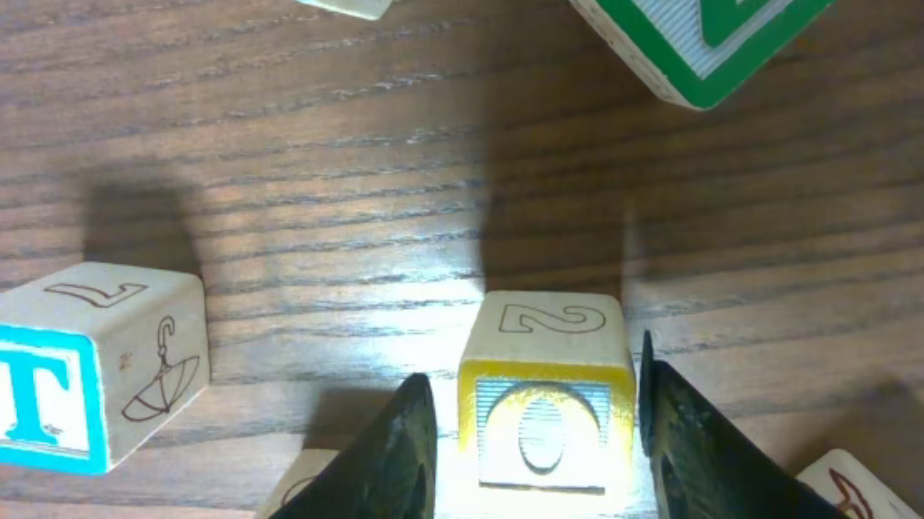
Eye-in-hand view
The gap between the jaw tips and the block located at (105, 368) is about 77 mm.
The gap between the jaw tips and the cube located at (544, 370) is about 13 mm.
